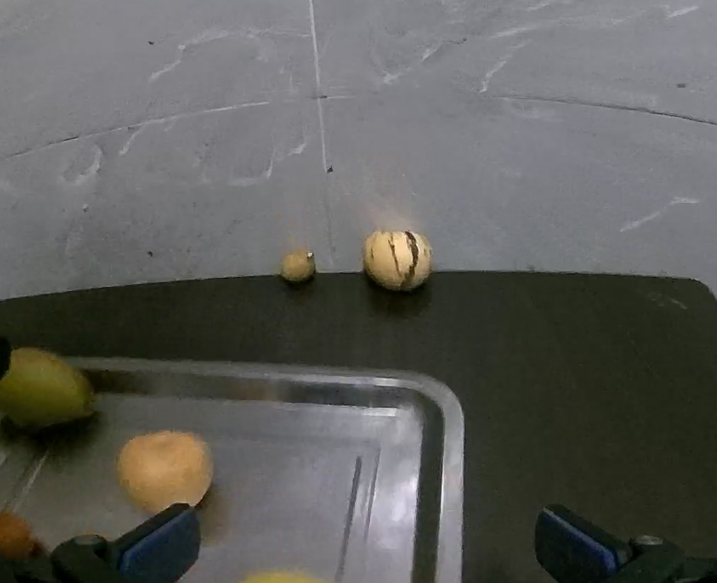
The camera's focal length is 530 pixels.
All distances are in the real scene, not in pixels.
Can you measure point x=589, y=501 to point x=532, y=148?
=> 245 mm.
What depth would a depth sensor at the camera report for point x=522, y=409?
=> 242 mm.
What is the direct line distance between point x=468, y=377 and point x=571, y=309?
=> 95 mm.
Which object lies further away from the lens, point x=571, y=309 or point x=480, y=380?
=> Point x=571, y=309.
